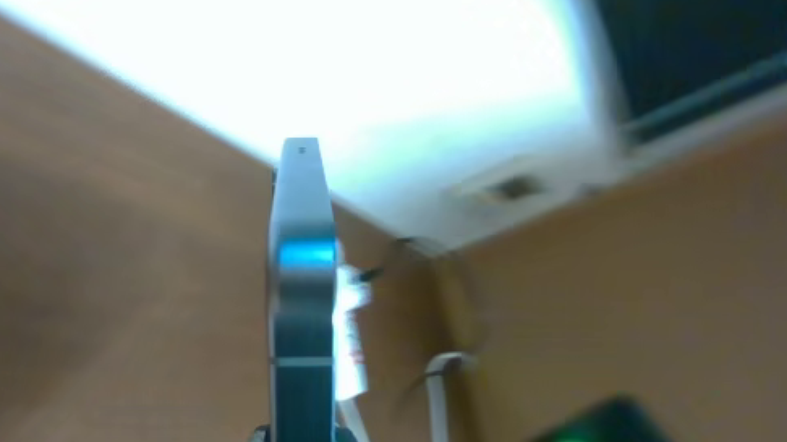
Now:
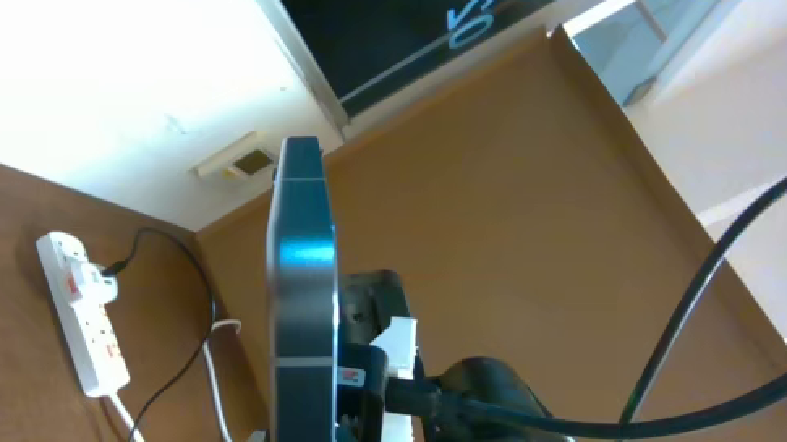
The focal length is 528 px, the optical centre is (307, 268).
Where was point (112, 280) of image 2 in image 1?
[367, 286]
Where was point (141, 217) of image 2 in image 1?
[392, 232]
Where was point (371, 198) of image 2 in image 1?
[653, 239]
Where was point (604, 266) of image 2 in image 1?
out of view
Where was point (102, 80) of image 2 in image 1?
[385, 89]
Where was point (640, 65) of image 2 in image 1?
out of view
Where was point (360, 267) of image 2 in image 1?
[628, 319]
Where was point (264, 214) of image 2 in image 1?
[514, 246]
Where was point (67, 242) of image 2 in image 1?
hidden
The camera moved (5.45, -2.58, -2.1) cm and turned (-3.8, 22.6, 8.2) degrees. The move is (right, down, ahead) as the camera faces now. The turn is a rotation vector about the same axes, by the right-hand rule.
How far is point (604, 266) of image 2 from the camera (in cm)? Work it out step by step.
Same point in image 1: out of view, so can't triangulate
Depth: about 81.9 cm
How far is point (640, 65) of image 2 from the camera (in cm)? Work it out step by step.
Same point in image 1: out of view, so can't triangulate
Depth: about 129.8 cm
